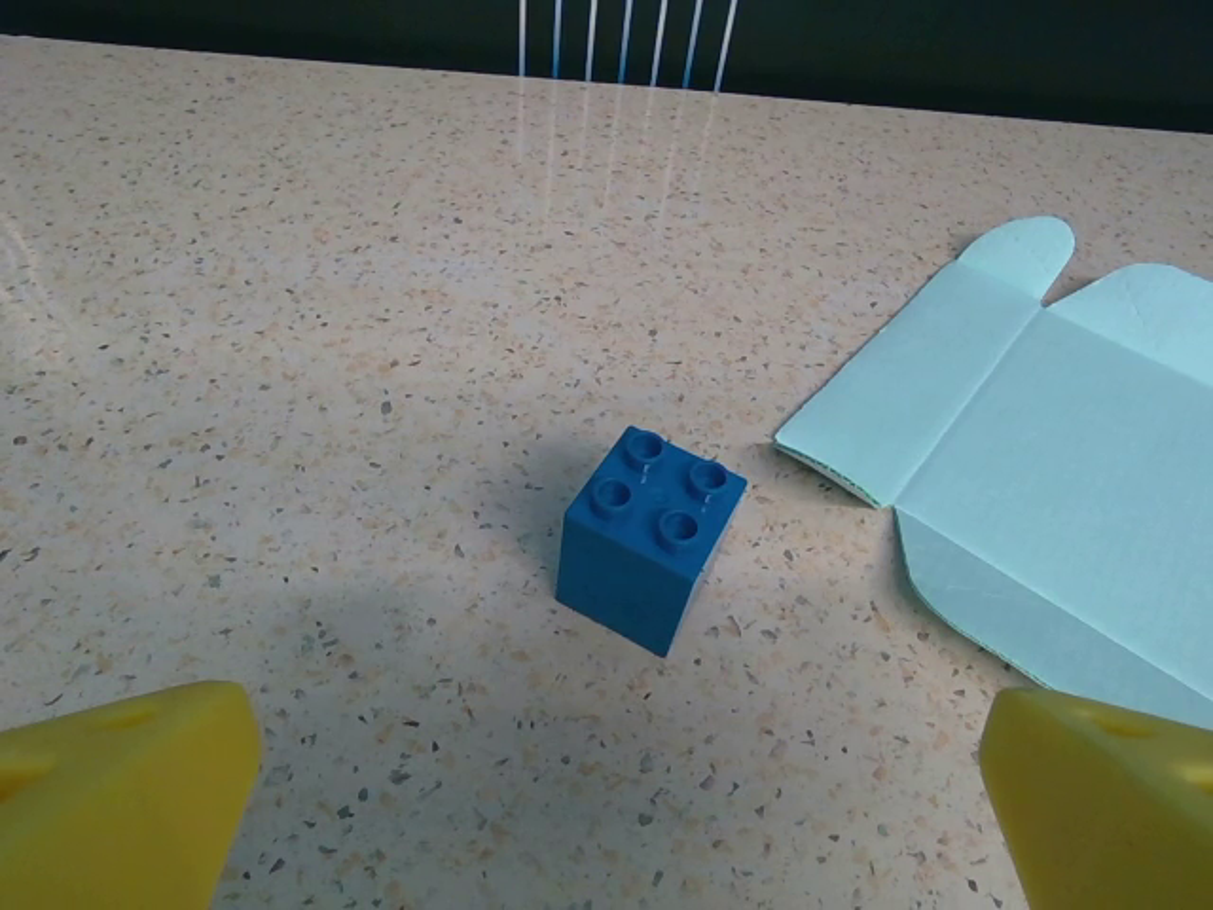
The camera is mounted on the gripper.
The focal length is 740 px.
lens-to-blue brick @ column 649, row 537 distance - 159 mm
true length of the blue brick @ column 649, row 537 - 48 mm
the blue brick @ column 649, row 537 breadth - 31 mm
